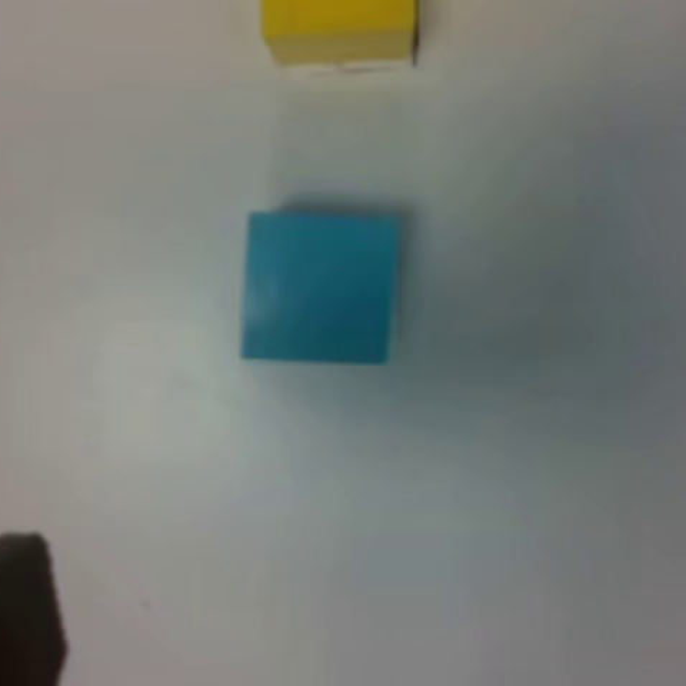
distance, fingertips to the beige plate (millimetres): Not in view.
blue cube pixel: (320, 286)
